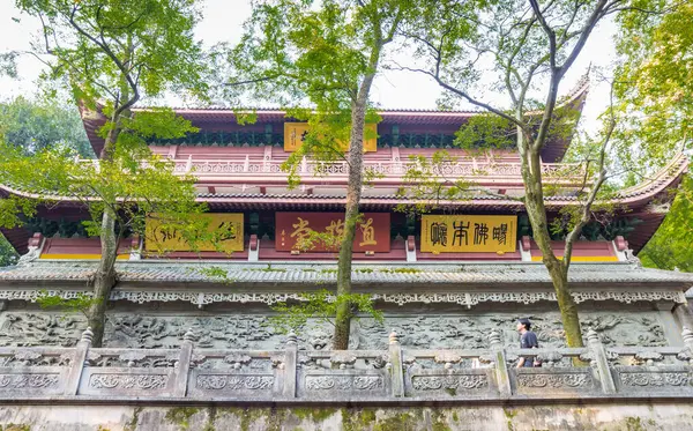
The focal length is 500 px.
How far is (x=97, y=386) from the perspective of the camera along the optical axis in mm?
5883

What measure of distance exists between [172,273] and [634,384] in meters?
7.81

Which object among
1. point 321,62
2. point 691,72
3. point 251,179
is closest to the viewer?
point 321,62

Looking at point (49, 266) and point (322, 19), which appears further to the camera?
point (49, 266)

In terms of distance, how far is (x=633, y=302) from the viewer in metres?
9.68

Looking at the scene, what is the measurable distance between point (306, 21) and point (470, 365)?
6.18 metres

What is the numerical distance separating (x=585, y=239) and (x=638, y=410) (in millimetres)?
6045

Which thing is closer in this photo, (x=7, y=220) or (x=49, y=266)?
(x=7, y=220)

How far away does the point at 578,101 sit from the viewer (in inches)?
521

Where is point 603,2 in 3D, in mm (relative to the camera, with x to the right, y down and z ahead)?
(3504, -2898, 6820)

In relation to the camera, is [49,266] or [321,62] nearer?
[321,62]

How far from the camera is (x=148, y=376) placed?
5.93 metres

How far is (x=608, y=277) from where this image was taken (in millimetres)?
9547

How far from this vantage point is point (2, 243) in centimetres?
1891

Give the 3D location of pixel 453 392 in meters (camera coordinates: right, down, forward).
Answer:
(1.27, 2.10, 5.95)

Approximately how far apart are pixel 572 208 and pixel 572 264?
1302 millimetres

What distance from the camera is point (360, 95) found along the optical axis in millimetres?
8992

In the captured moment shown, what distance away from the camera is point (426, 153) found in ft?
47.1

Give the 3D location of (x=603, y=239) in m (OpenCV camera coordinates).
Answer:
(5.85, 0.55, 11.39)

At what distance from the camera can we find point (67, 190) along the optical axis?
7.71m

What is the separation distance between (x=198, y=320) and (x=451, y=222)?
571 cm

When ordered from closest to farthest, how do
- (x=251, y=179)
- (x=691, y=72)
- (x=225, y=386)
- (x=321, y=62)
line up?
1. (x=225, y=386)
2. (x=321, y=62)
3. (x=691, y=72)
4. (x=251, y=179)

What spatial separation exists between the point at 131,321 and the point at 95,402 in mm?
3702
